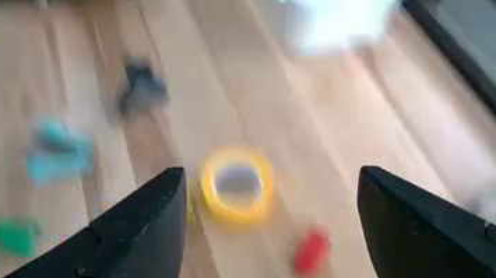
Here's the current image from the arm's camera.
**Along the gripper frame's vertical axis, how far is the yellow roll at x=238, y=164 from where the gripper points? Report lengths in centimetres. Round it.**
13 down

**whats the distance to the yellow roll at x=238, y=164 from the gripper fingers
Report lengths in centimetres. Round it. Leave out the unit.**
28

